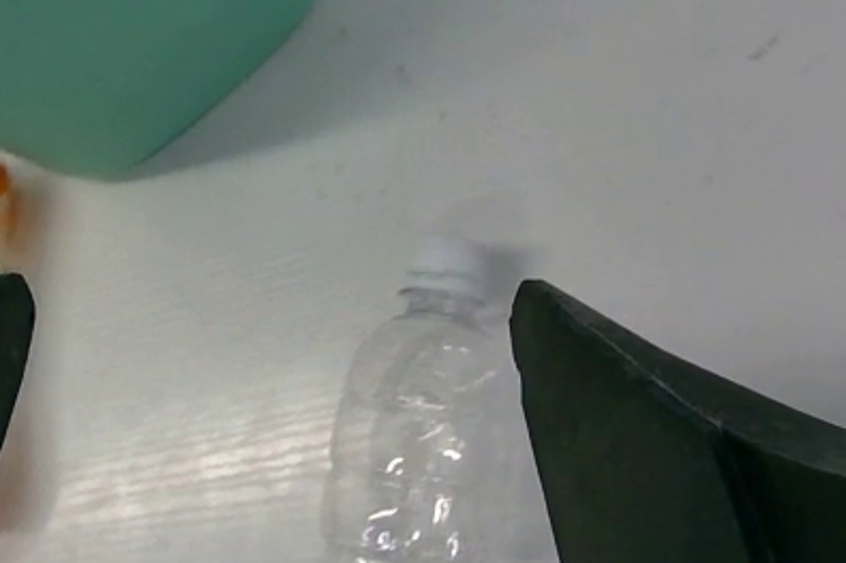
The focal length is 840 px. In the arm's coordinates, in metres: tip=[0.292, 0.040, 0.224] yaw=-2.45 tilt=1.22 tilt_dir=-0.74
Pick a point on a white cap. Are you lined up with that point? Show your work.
White cap: pixel (448, 264)
Spot straight below the gripper: (466, 394)
Error right in the picture ~ 0.003 m
Error up in the picture ~ 0.043 m
Picture right, in the arm's axes = (cos(yaw), sin(yaw)) = (cos(-2.45), sin(-2.45)) = (-0.770, -0.638)
Picture up, in the arm's axes = (-sin(yaw), cos(yaw)) = (0.638, -0.770)
Move = error right * picture right + error up * picture up = 0.003 * (-0.770, -0.638) + 0.043 * (0.638, -0.770) = (0.025, -0.035) m
Target = tip + move = (0.292, 0.040) + (0.025, -0.035) = (0.317, 0.005) m
Length of the move = sqrt(0.025**2 + (-0.035)**2) = 0.043 m
Lined up (within 0.02 m)? 0.043 >= 0.02, so no
